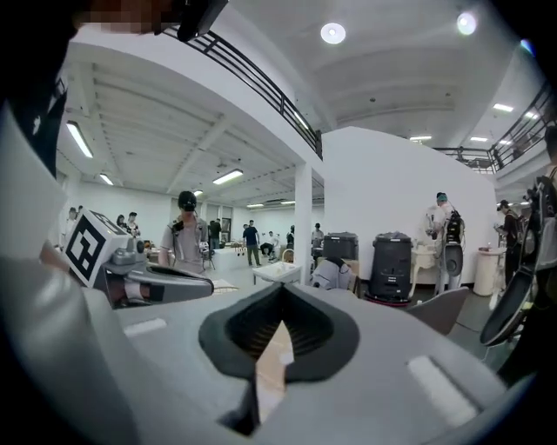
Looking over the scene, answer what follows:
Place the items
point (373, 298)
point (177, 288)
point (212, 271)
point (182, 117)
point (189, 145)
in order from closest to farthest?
point (177, 288) → point (182, 117) → point (373, 298) → point (189, 145) → point (212, 271)

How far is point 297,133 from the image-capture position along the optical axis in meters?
2.074

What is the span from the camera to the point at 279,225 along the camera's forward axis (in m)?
6.333

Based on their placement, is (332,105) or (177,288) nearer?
(177,288)

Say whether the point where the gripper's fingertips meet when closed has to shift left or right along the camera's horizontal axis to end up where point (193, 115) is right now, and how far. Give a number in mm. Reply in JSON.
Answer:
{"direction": "left", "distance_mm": 1223}

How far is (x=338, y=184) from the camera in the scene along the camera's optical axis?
287.6 centimetres

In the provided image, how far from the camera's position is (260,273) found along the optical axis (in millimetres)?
1803

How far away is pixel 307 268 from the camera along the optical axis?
2245 mm

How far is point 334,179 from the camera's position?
293.0 centimetres

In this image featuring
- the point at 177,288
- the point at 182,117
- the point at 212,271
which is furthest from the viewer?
the point at 212,271

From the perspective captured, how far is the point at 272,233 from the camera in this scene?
253.79 inches

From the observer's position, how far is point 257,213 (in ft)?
22.082

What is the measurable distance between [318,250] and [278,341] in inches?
138.67

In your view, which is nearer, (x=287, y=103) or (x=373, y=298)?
(x=373, y=298)

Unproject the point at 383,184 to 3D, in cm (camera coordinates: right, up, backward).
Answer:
(212.9, 72.6, -228.9)

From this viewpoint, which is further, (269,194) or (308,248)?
(269,194)

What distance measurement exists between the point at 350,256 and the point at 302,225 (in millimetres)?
959

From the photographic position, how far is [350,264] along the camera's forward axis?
173.2cm

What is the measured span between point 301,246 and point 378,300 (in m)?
1.523

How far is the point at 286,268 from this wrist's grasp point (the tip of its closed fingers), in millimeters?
2073

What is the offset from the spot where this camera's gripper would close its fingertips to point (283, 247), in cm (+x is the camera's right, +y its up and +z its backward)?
(10.5, -123.8, -587.4)

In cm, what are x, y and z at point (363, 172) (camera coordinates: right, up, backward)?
(182.1, 104.3, -254.7)

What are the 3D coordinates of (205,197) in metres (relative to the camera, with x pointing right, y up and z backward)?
(-3.321, 0.959, -5.290)

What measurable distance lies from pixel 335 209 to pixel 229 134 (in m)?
2.604

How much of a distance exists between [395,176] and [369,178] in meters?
0.564

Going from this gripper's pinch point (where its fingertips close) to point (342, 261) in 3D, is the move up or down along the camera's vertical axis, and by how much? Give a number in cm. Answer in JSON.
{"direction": "down", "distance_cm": 46.9}

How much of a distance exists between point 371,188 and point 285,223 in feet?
13.749
